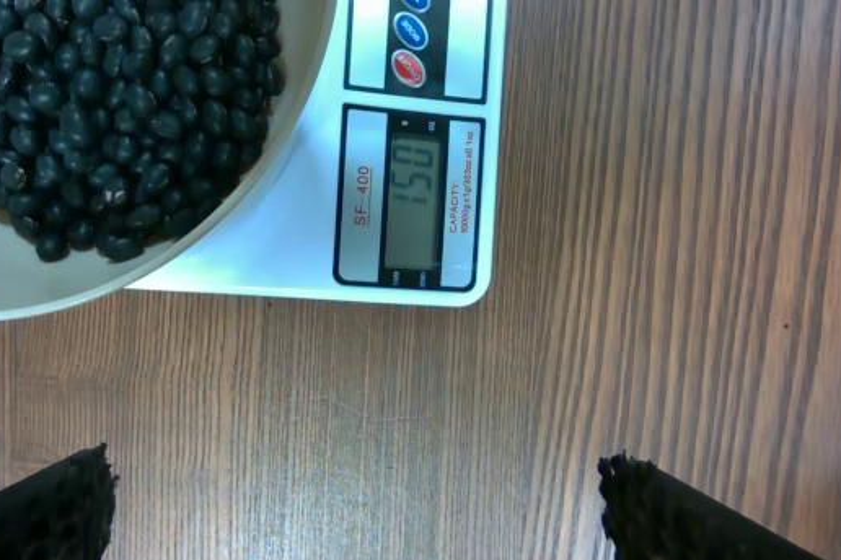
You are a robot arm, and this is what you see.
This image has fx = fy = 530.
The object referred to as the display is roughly 5 centimeters long.
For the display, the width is 2 centimeters.
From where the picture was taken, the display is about 20 centimeters away.
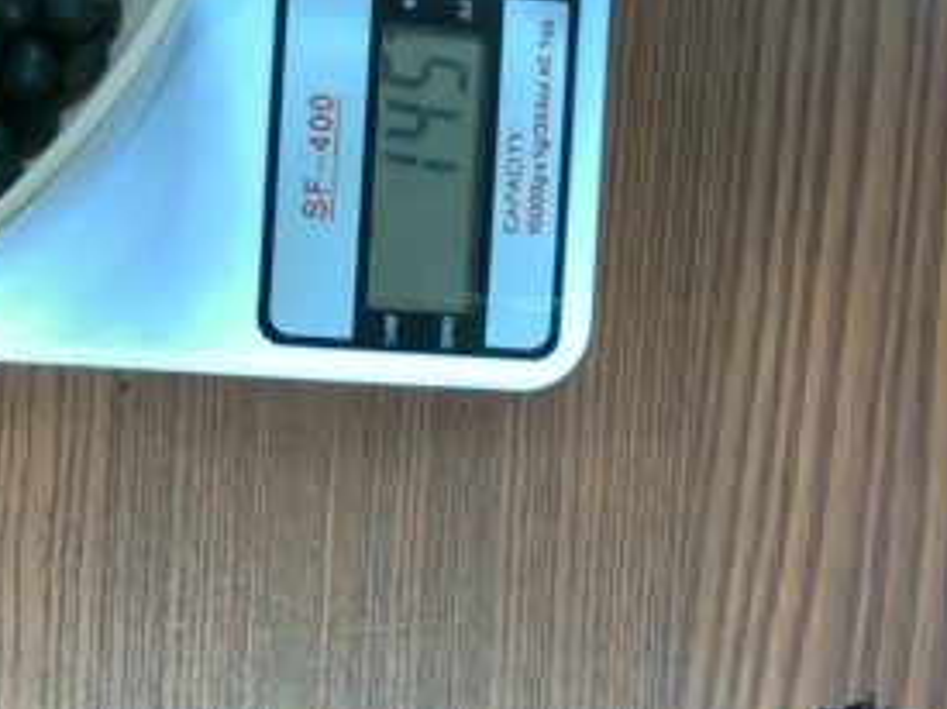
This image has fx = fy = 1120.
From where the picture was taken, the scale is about 20 centimeters away.
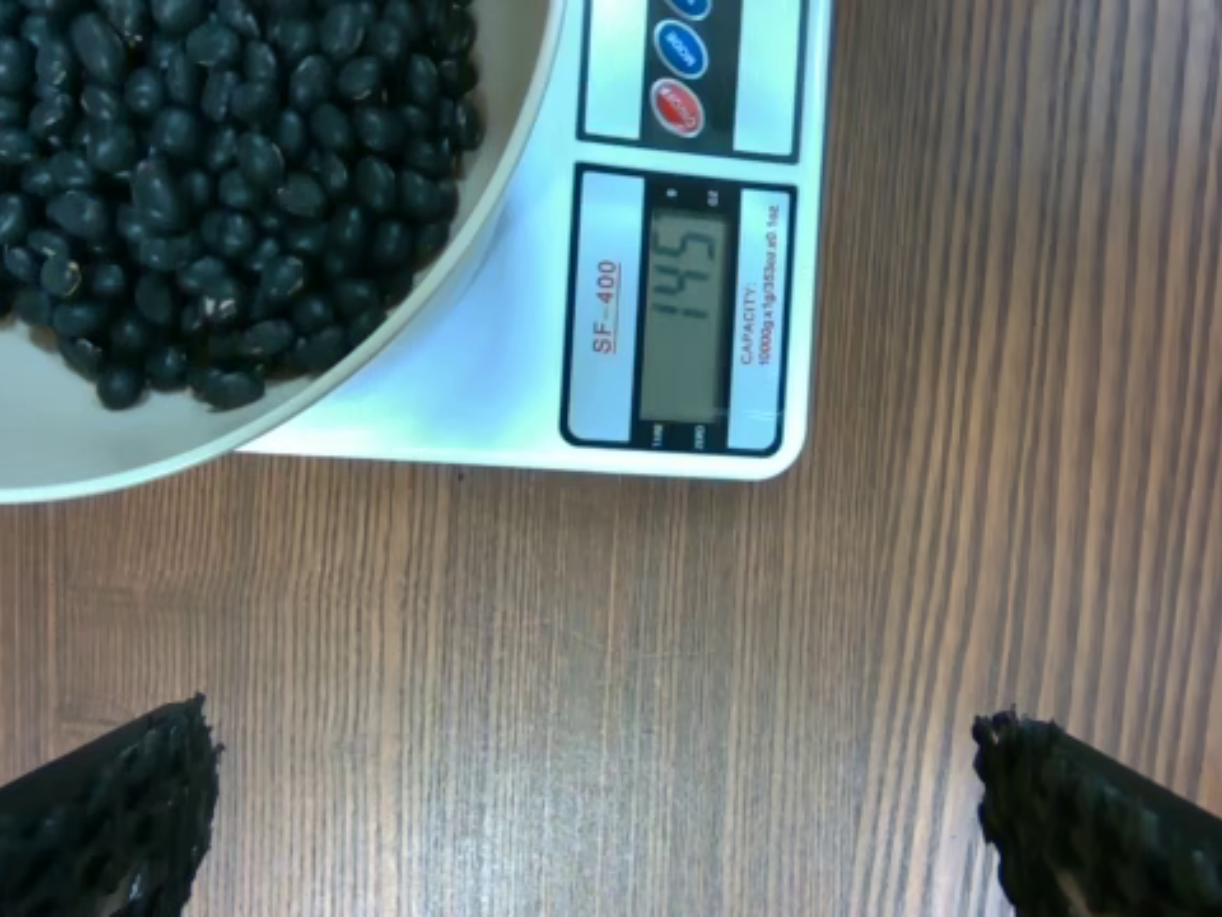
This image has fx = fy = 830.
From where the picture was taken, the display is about 20 centimeters away.
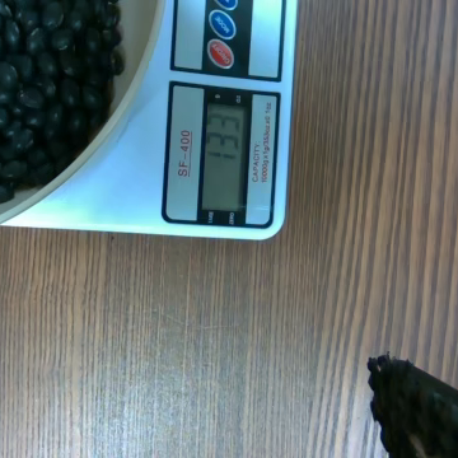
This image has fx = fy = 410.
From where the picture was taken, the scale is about 20 centimeters away.
